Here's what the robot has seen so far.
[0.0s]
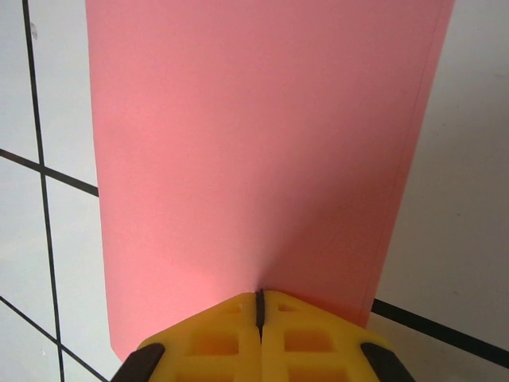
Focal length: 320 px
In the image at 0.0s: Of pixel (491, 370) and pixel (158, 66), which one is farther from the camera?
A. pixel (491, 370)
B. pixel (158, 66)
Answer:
B. pixel (158, 66)
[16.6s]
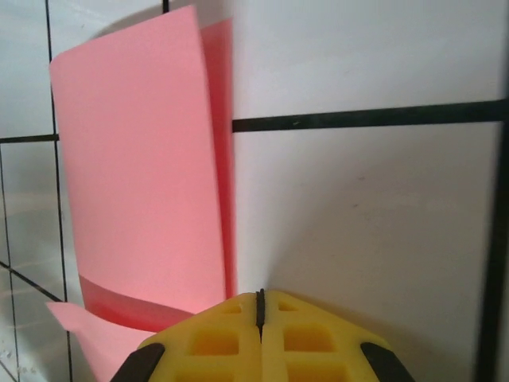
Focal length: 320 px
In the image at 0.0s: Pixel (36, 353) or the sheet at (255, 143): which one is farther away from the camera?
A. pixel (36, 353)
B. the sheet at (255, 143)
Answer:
A. pixel (36, 353)
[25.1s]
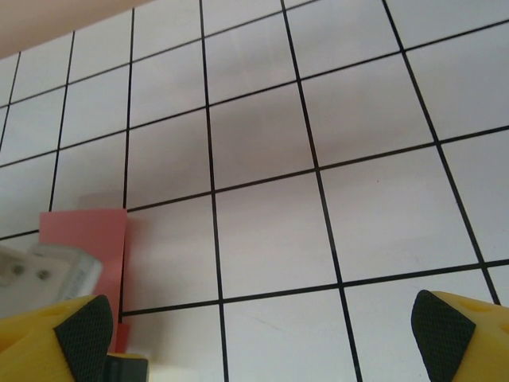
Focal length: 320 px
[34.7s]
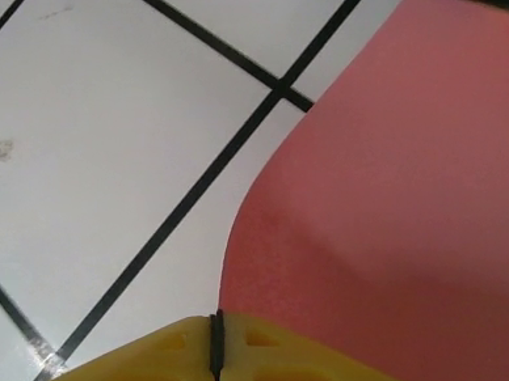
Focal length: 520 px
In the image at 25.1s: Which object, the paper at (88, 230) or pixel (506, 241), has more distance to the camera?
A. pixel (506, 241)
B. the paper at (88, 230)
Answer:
B. the paper at (88, 230)
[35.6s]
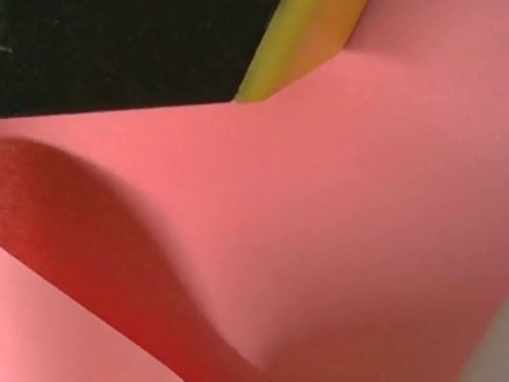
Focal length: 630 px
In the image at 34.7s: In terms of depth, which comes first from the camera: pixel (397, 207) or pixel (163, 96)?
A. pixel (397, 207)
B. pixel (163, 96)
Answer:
A. pixel (397, 207)
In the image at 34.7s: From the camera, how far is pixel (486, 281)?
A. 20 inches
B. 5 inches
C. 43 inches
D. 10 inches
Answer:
B. 5 inches
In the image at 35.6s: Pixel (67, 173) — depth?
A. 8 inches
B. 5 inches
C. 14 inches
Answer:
B. 5 inches
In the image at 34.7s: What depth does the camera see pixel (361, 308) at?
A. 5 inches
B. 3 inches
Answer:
A. 5 inches
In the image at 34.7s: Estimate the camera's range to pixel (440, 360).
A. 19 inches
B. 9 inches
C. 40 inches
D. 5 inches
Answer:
D. 5 inches
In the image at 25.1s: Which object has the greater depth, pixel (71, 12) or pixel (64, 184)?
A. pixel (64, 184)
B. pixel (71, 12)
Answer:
B. pixel (71, 12)
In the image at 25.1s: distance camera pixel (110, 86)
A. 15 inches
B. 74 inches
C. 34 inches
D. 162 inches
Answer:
A. 15 inches
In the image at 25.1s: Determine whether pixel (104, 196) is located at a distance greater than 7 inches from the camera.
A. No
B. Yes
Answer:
B. Yes
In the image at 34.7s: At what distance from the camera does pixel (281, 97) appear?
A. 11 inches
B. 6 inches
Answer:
B. 6 inches
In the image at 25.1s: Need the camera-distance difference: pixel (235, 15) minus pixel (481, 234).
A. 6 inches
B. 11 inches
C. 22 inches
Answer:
A. 6 inches
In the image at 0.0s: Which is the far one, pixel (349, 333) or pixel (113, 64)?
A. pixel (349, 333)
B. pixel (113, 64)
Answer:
B. pixel (113, 64)
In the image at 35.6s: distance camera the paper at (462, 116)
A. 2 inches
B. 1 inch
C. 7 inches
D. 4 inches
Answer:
D. 4 inches
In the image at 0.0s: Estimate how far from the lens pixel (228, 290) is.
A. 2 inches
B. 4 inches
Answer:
B. 4 inches
